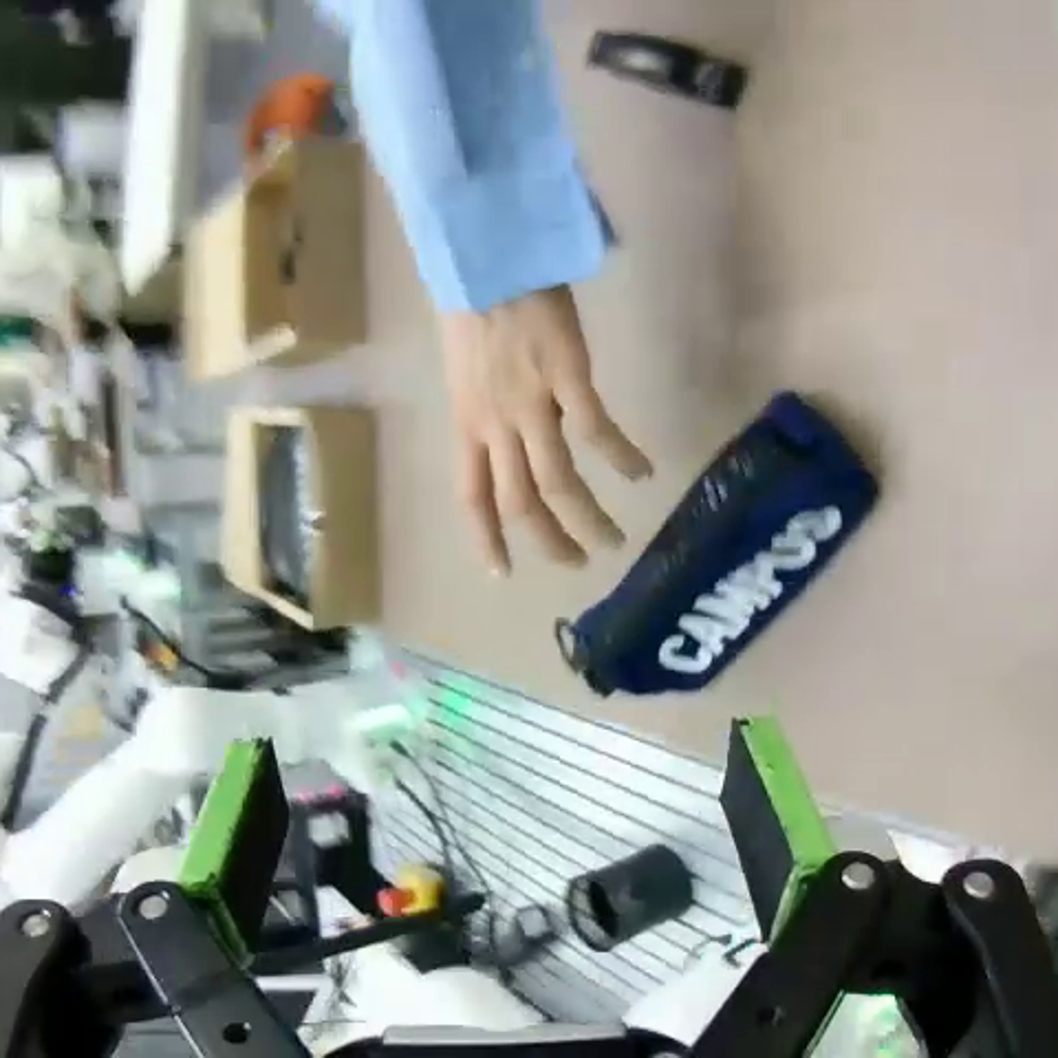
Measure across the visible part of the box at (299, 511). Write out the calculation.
Real size ≈ 24.8 cm
Opposite edges: (299, 408), (299, 624)
Apparent size = 624 - 408 = 216 px
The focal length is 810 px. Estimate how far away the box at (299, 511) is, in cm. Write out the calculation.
Depth = focal length × real size / apparent size = 810 × 24.8 / 216 = 93.0 cm
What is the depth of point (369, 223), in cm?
84.9
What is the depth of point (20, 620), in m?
1.132
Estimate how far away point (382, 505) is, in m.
0.887
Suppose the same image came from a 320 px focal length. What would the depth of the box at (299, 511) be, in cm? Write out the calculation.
Depth = focal length × real size / apparent size = 320 × 24.8 / 216 = 36.7 cm
